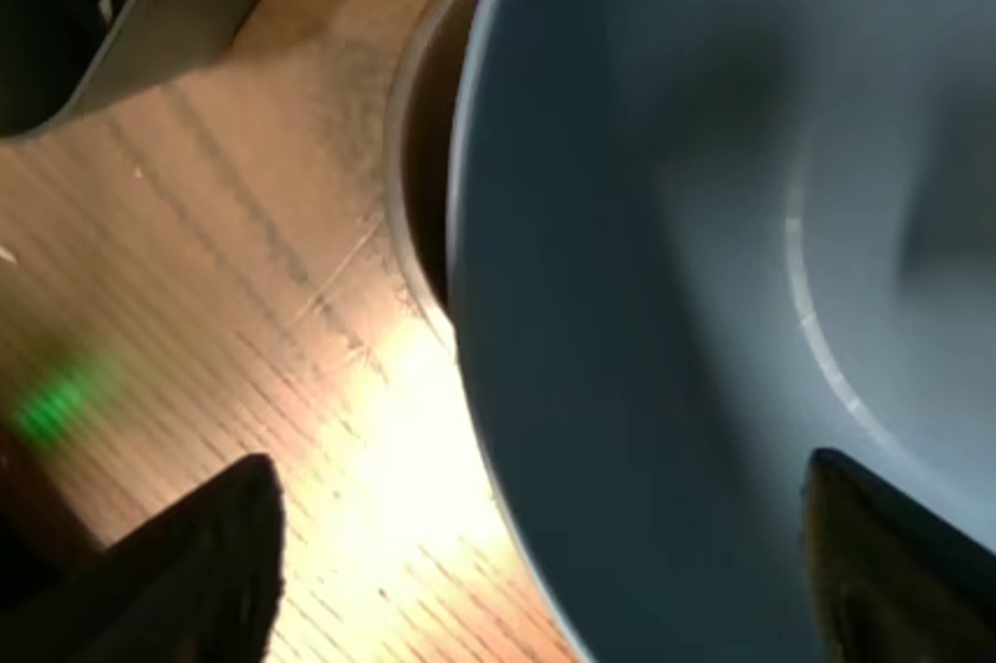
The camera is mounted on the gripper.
1. remaining gripper advance to the wide blue plate-bowl at pixel (x=866, y=194)? A rough figure will do. Use a full sentence.
The forward distance from the fingertips along the approach axis to the wide blue plate-bowl at pixel (x=866, y=194) is 5 centimetres.
2. How far does the wide blue plate-bowl at pixel (x=866, y=194) sit to either side of the jaws? A rough figure will do. Use a full sentence.
The left/right gap between the gripper fingers and the wide blue plate-bowl at pixel (x=866, y=194) measures 6 centimetres right.
3. in my own camera frame should I move up or down so I'm pointing straight at the wide blue plate-bowl at pixel (x=866, y=194)
Use a full sentence.
To point right at the wide blue plate-bowl at pixel (x=866, y=194), the image-frame shift for the gripper is up.
